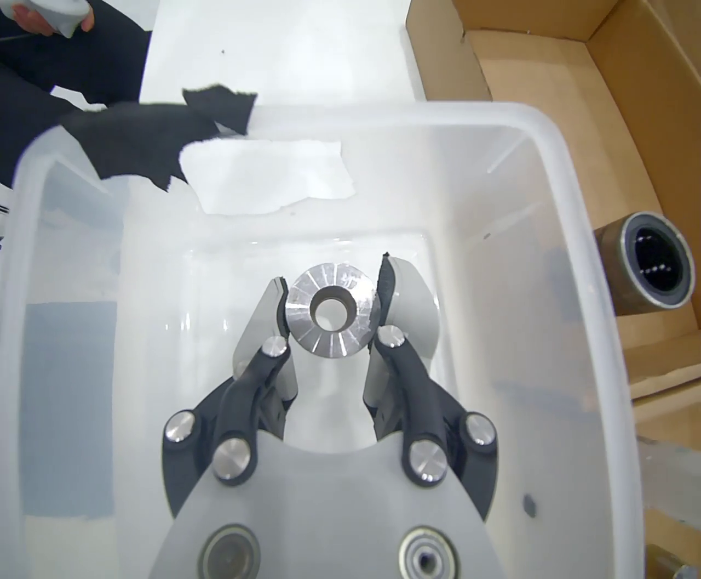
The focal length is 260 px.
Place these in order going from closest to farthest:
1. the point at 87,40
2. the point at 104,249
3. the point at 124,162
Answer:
the point at 124,162 → the point at 104,249 → the point at 87,40

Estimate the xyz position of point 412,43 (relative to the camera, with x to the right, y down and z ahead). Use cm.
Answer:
(6.1, -20.9, 22.3)

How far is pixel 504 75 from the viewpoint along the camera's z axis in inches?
8.77

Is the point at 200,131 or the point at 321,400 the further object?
the point at 321,400

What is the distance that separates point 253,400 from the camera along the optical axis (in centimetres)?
7.1

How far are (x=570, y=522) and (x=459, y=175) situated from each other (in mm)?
150

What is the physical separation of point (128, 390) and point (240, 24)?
311 millimetres

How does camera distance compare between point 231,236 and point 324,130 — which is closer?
point 324,130

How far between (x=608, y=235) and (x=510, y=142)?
7.8 cm

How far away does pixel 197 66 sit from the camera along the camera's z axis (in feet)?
0.696

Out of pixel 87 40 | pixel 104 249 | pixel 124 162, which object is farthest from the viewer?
pixel 87 40

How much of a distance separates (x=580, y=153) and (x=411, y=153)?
20.5 cm

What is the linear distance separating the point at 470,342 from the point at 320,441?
0.358 feet

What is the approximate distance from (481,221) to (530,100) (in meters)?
0.180

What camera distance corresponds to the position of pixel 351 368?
0.546 feet

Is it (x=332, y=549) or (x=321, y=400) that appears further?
(x=321, y=400)

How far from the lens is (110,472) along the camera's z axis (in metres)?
0.143

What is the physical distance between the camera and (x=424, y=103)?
0.318ft

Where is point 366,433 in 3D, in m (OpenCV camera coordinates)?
(0.014, 0.096, 0.159)

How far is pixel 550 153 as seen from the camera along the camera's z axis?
94 millimetres

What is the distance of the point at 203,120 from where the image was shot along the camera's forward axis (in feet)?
0.286

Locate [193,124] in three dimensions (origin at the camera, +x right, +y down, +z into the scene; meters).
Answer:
(-0.052, -0.053, 0.088)

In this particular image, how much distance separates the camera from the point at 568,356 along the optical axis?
0.087 meters
